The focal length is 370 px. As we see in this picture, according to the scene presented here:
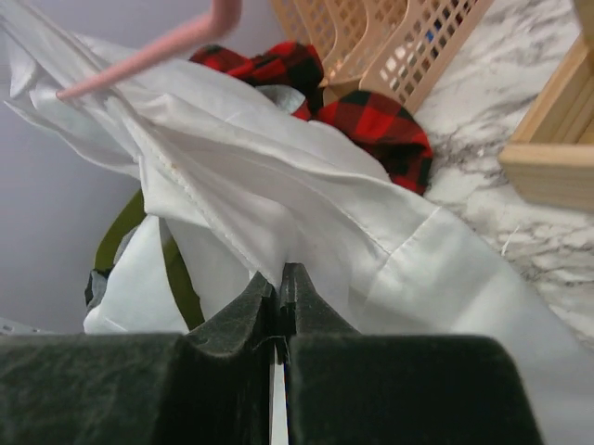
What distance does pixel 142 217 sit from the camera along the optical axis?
0.604 metres

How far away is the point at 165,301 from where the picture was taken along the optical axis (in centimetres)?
24.7

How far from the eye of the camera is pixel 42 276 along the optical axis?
62.8 centimetres

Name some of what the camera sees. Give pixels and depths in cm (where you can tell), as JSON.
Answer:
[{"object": "red-and-black plaid shirt", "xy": [371, 116], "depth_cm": 41.4}, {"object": "hanger", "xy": [158, 44]}]

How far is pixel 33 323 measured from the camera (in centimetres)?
63.5

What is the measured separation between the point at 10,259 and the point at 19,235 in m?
0.043

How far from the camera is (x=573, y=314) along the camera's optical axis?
0.218 meters

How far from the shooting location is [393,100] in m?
0.421

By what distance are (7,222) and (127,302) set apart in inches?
19.09

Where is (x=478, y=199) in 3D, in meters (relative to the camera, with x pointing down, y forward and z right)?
(-0.021, 0.319, 0.158)

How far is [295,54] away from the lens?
0.450 m

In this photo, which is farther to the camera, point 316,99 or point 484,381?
point 316,99

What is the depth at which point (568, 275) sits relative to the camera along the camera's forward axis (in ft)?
0.762

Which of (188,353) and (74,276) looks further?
(74,276)

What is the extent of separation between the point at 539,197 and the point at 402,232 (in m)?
0.155

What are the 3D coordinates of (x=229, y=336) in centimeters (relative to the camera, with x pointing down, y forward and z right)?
(2.4, 7.6, -1.4)

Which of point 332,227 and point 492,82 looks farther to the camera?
point 492,82

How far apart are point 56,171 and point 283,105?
41.4 cm
